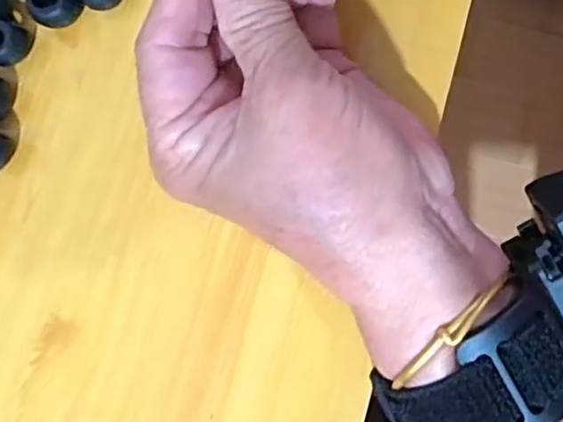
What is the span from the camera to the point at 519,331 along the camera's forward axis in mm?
176

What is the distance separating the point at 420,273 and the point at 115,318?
11.7cm

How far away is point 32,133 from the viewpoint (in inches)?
10.02

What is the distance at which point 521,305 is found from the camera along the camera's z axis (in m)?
0.18

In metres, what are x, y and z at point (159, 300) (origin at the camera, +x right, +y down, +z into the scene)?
(-0.039, 0.029, 0.241)

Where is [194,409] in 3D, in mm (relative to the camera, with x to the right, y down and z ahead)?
(-25, 64, 236)

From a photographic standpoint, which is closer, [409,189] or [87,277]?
[409,189]

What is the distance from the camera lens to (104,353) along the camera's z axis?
0.24 meters

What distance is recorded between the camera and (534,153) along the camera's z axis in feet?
2.20

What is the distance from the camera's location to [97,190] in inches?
9.81

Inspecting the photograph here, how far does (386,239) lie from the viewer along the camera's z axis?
0.17m

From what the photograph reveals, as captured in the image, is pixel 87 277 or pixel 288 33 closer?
pixel 288 33

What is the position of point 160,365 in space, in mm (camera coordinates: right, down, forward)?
(-37, 50, 240)

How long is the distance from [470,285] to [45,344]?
0.15 metres

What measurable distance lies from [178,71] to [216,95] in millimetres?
13

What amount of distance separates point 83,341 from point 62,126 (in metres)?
0.08

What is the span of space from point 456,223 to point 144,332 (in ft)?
0.38

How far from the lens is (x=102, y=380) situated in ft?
0.80

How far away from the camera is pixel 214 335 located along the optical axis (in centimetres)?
23.5

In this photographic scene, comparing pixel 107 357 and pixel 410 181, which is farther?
pixel 107 357
